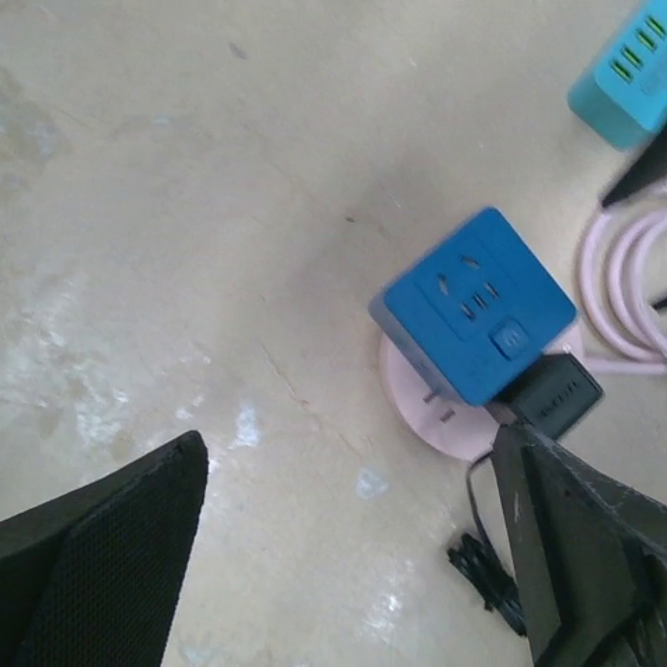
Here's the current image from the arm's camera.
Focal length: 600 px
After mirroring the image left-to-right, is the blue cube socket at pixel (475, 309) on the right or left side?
left
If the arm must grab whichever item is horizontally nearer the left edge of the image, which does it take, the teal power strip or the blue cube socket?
the blue cube socket
